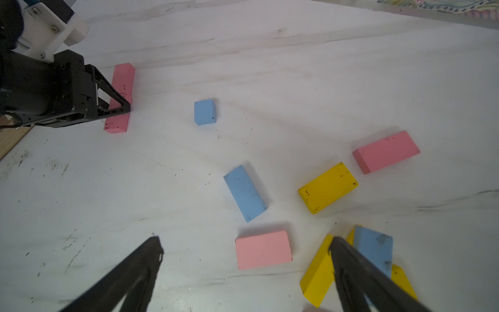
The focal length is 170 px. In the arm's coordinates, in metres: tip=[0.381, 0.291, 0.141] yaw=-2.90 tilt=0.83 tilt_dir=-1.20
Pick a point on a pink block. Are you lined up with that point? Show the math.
Pink block: at (263, 249)
Spot straight below the gripper: (258, 234)
Error right in the image ~ 0.006 m
Error up in the image ~ -0.015 m
Image right, in the arm's axes = (cos(yaw), sin(yaw)) = (cos(-2.90), sin(-2.90)) = (-0.971, -0.239)
Image up, in the arm's axes = (-sin(yaw), cos(yaw)) = (0.239, -0.971)
Move = error right * image right + error up * image up = 0.006 * (-0.971, -0.239) + (-0.015) * (0.239, -0.971) = (-0.009, 0.013) m
New position = tip + move = (0.381, 0.291) + (-0.009, 0.013) = (0.372, 0.304) m
Distance to move = sqrt((-0.009)**2 + 0.013**2) = 0.016 m
Lined up (within 0.02 m)? 0.016 < 0.02, so yes
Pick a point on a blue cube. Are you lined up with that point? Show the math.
Blue cube: at (204, 112)
Spot straight below the gripper: (258, 234)
Error right in the image ~ -0.076 m
Error up in the image ~ 0.153 m
Image right, in the arm's axes = (cos(yaw), sin(yaw)) = (cos(-2.90), sin(-2.90)) = (-0.971, -0.239)
Image up, in the arm's axes = (-sin(yaw), cos(yaw)) = (0.239, -0.971)
Move = error right * image right + error up * image up = -0.076 * (-0.971, -0.239) + 0.153 * (0.239, -0.971) = (0.110, -0.130) m
New position = tip + move = (0.381, 0.291) + (0.110, -0.130) = (0.491, 0.161) m
Distance to move = sqrt(0.110**2 + (-0.130)**2) = 0.170 m
Lined up (within 0.02 m)? 0.170 >= 0.02, so no
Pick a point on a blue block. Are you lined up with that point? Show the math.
Blue block: at (373, 249)
Spot straight below the gripper: (258, 234)
Error right in the image ~ 0.111 m
Error up in the image ~ -0.010 m
Image right, in the arm's axes = (cos(yaw), sin(yaw)) = (cos(-2.90), sin(-2.90)) = (-0.971, -0.239)
Image up, in the arm's axes = (-sin(yaw), cos(yaw)) = (0.239, -0.971)
Move = error right * image right + error up * image up = 0.111 * (-0.971, -0.239) + (-0.010) * (0.239, -0.971) = (-0.110, -0.017) m
New position = tip + move = (0.381, 0.291) + (-0.110, -0.017) = (0.271, 0.274) m
Distance to move = sqrt((-0.110)**2 + (-0.017)**2) = 0.111 m
Lined up (within 0.02 m)? 0.111 >= 0.02, so no
